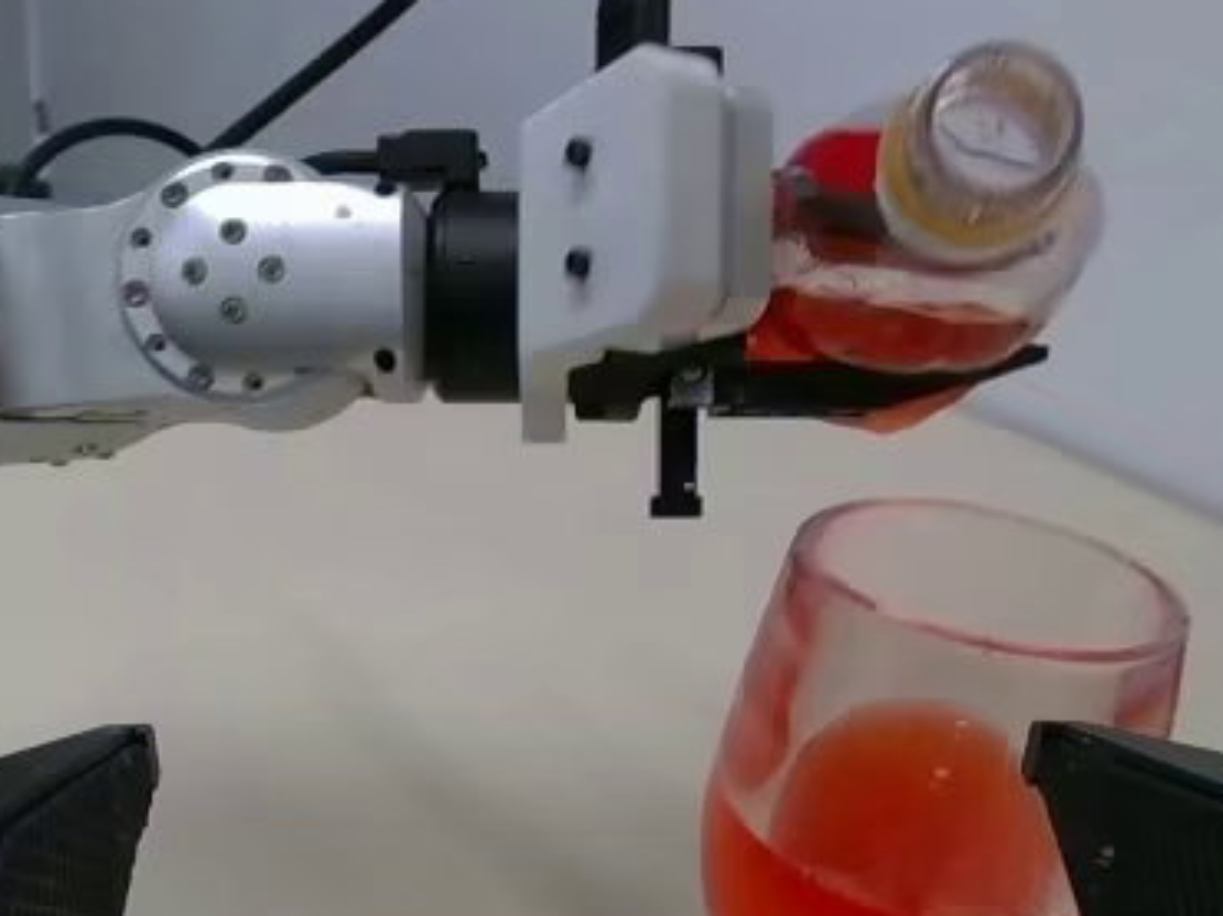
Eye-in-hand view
Query: Before the grasp: does the bottle seen at (x=937, y=219) fit within a 3.2 centimetres grip aperture?
Result: No
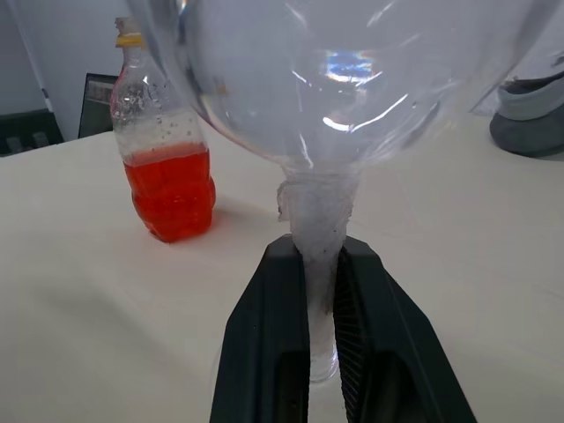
Query: Before the grasp: does the red drink fit within a 3.6 centimetres grip aperture?
Result: No
